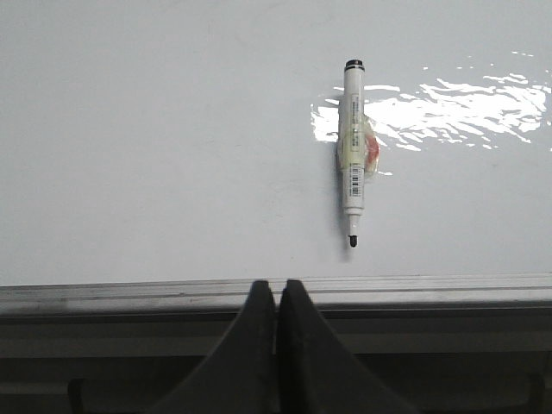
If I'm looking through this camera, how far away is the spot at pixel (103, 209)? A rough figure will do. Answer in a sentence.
The spot at pixel (103, 209) is at a depth of 31 cm.
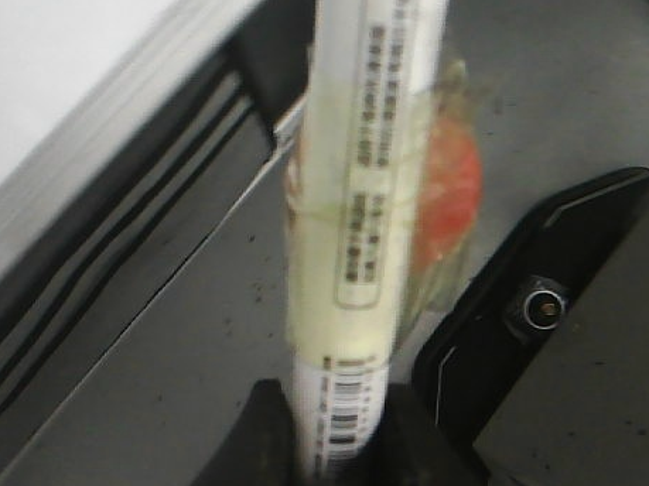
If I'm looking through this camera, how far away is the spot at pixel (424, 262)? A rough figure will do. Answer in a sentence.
The spot at pixel (424, 262) is at a depth of 11 cm.
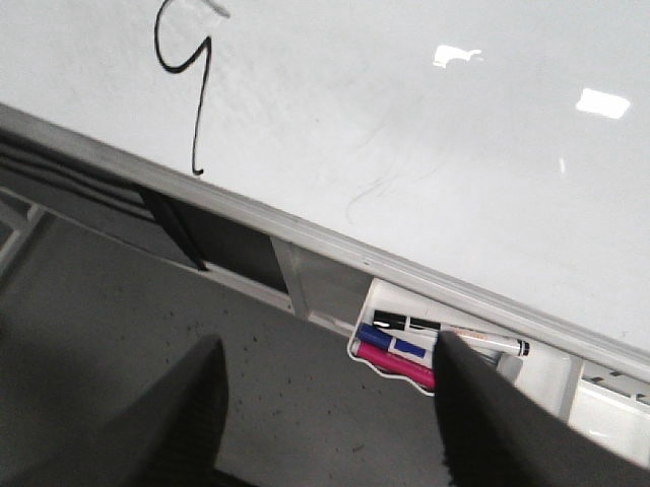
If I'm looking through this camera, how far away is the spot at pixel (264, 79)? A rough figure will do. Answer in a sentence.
The spot at pixel (264, 79) is at a depth of 31 cm.
